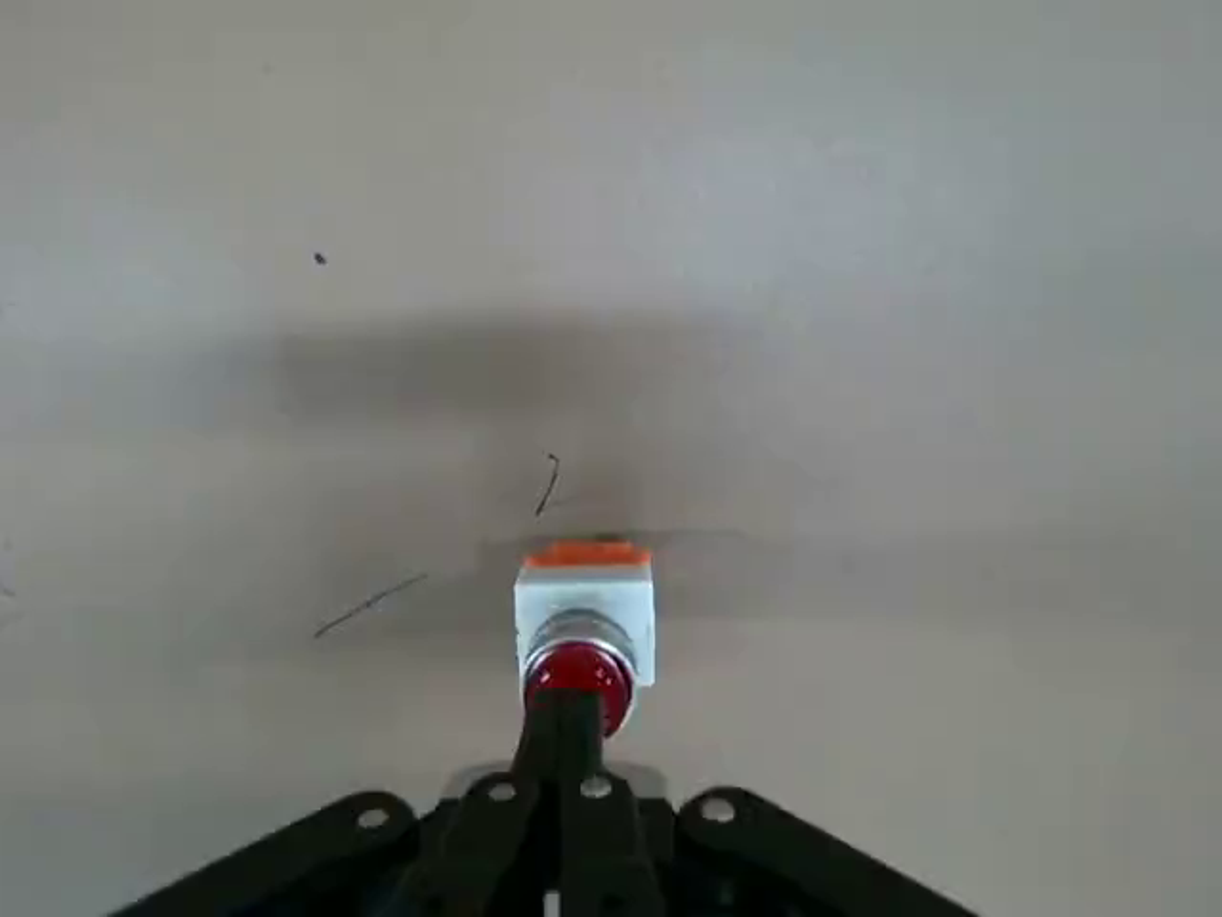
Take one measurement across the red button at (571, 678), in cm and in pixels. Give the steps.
Physical size ≈ 2.3 cm
Edge pixels: (536, 664), (628, 702)
Size in the image = sqrt((628 - 536)^2 + (702 - 664)^2) = 100 px
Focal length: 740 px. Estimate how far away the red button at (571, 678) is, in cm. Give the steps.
Distance = focal length * physical size / size in the image = 740 * 2.3 / 100 = 17.0 cm
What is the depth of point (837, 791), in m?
0.259
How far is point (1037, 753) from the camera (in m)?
0.254
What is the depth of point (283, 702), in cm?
25.7
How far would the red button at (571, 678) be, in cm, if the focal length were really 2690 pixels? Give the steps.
Distance = focal length * physical size / size in the image = 2690 * 2.3 / 100 = 61.9 cm
